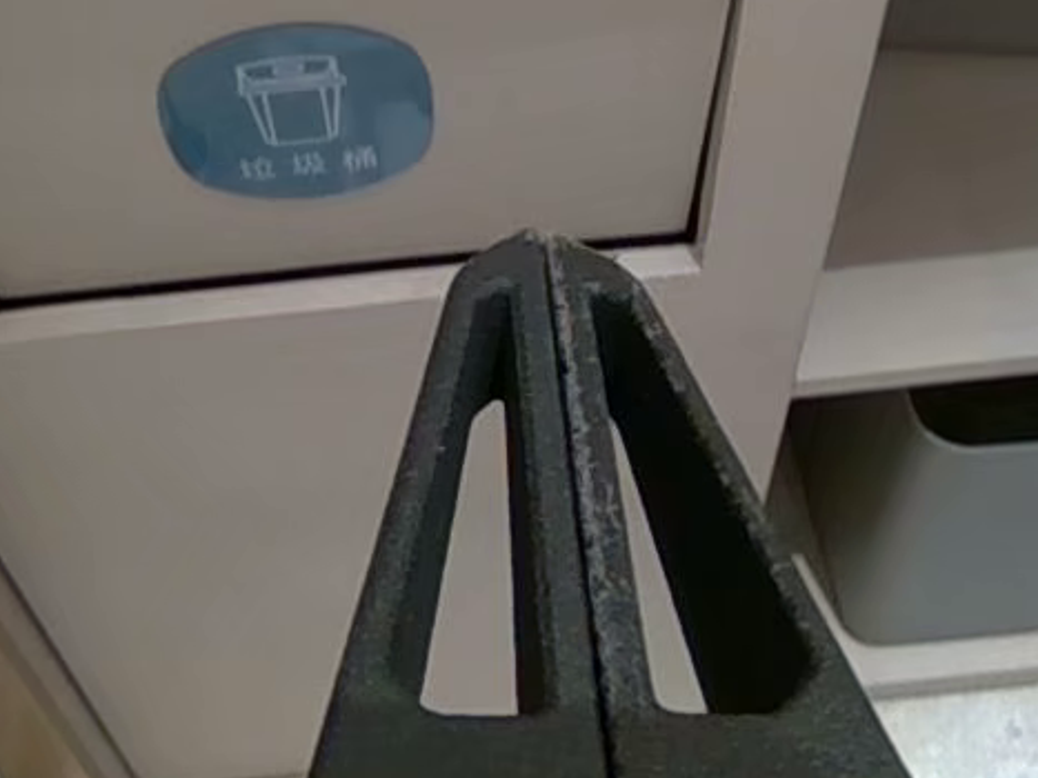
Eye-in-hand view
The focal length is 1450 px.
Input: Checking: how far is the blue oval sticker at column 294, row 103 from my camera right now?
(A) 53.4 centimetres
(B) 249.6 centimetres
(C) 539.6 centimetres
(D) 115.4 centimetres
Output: A
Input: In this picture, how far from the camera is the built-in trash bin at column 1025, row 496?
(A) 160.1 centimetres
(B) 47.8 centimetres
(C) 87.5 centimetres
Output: C
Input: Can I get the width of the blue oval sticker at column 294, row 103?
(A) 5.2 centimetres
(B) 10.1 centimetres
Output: B
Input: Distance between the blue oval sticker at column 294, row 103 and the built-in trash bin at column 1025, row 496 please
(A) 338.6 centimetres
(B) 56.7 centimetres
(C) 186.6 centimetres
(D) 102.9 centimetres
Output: B
